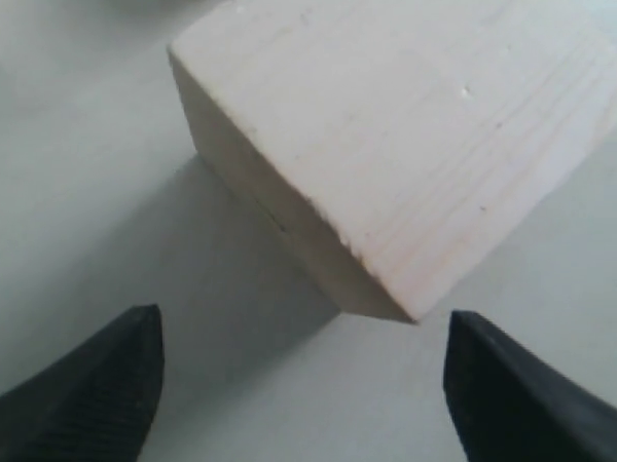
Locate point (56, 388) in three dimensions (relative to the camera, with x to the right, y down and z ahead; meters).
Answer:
(-0.040, 0.025, 0.081)

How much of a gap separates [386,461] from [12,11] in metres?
0.206

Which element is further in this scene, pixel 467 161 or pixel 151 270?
pixel 151 270

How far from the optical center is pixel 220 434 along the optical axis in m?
0.172

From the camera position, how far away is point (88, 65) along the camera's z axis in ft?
0.595

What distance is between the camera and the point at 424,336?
186 millimetres

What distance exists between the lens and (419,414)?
182 millimetres

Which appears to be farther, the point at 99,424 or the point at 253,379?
the point at 253,379

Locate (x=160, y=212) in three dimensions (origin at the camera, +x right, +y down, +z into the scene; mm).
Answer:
(-52, -7, 178)

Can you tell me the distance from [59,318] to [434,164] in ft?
0.438

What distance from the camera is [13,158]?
0.174 metres

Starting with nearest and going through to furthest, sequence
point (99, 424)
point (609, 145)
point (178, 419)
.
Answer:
point (99, 424)
point (178, 419)
point (609, 145)

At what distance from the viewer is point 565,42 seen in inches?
4.43

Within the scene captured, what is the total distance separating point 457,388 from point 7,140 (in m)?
0.163

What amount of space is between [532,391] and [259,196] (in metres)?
0.083

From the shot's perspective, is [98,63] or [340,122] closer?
[340,122]

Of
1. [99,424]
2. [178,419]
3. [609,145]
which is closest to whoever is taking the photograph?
[99,424]

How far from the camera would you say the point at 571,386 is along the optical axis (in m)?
0.087

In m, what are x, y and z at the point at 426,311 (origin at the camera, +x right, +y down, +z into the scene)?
(0.023, 0.016, 0.101)

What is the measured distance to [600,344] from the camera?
0.638 feet

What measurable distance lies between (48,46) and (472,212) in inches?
6.31

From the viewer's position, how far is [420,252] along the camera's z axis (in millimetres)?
103
